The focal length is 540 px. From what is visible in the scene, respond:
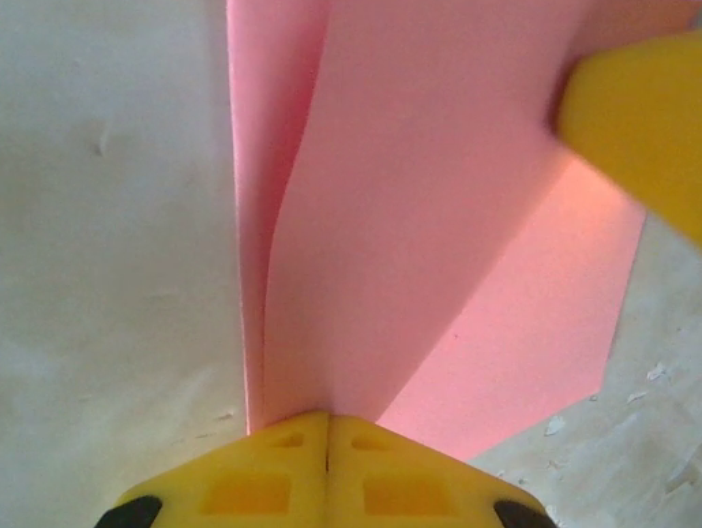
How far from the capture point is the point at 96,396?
0.222ft

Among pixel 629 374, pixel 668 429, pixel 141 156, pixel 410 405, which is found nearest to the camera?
pixel 141 156

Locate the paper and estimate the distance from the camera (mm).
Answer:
[440, 216], 88 mm

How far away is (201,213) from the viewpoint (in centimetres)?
6.5

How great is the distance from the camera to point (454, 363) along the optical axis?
10.7cm

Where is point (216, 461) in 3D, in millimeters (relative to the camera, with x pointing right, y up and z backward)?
(-18, -27, -73)

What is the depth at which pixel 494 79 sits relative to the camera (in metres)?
0.082

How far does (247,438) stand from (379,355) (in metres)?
0.026

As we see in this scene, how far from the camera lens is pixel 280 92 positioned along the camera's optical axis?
0.064 metres

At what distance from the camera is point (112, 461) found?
7.3 cm

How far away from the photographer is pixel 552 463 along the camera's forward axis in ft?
0.505

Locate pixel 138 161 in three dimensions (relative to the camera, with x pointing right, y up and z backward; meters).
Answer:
(-0.024, 0.011, -0.059)

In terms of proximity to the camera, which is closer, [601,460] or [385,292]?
[385,292]

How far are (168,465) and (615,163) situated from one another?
0.082m

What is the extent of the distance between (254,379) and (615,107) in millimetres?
69

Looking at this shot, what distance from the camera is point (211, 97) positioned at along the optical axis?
60 millimetres

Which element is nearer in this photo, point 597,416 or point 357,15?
point 357,15

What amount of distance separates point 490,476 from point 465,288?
3.7 centimetres
